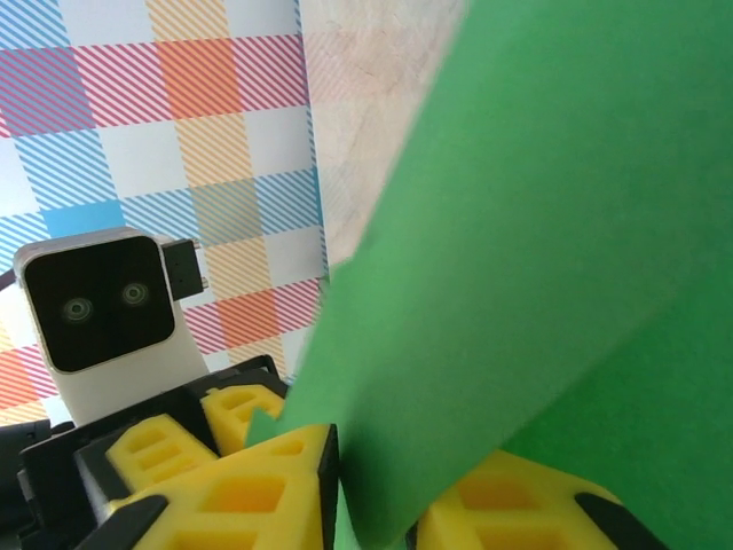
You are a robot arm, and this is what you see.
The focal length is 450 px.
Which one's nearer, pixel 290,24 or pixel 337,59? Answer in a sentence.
Comparing pixel 290,24 with pixel 337,59, the nearer to the camera is pixel 337,59.
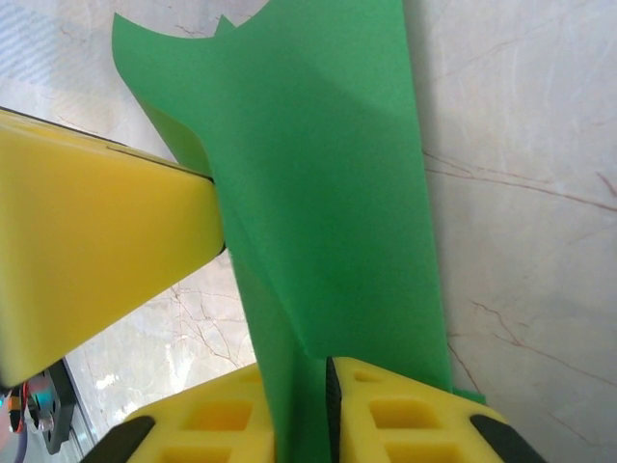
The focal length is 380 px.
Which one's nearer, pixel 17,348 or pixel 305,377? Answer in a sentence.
Comparing pixel 17,348 with pixel 305,377, the nearer to the camera is pixel 17,348.
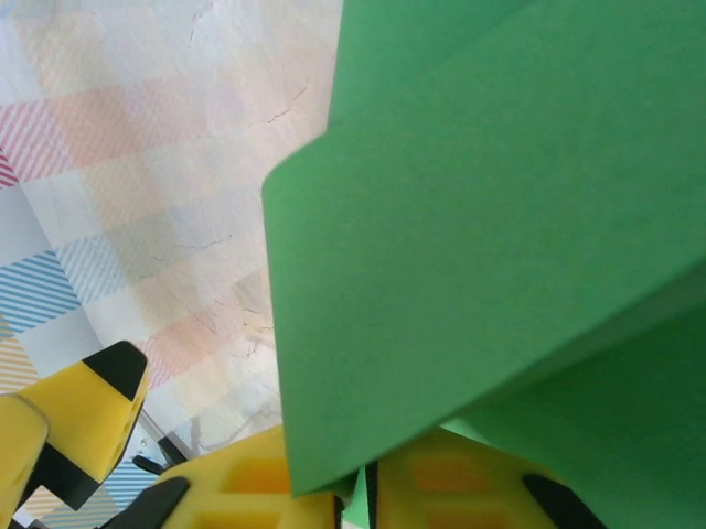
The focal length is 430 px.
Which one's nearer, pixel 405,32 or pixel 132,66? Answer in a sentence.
Comparing pixel 405,32 with pixel 132,66, the nearer to the camera is pixel 405,32.
